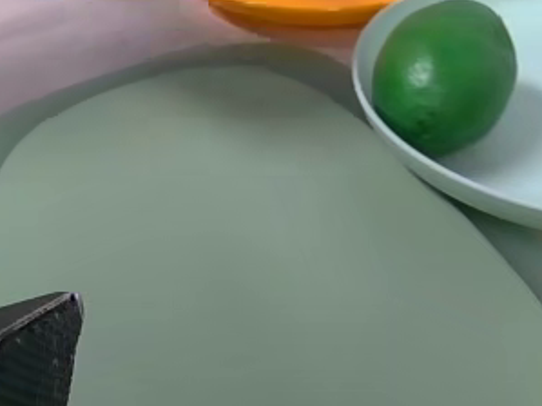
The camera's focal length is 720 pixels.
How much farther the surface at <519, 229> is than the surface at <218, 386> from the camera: 4.1 cm.
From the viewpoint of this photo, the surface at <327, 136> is 31.6 cm away.
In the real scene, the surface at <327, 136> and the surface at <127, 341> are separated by 12.9 cm, point to point.
